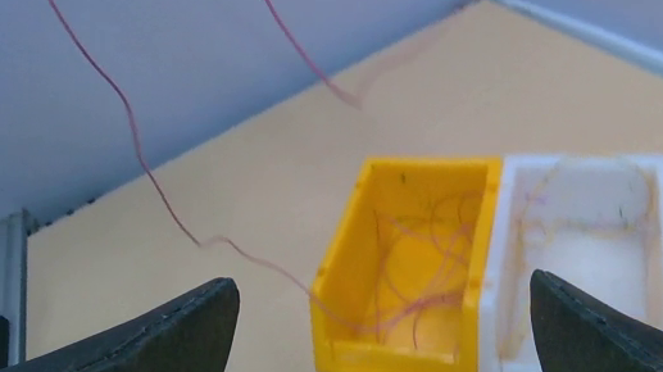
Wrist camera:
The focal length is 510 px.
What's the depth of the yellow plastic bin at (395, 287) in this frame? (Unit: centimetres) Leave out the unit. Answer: 43.5
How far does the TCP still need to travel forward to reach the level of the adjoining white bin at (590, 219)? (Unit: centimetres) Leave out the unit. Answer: 18.5
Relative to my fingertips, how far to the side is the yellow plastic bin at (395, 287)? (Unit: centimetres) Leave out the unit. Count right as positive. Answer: 0.2
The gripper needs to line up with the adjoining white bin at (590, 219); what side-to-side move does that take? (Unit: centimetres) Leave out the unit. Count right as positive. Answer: 16.2
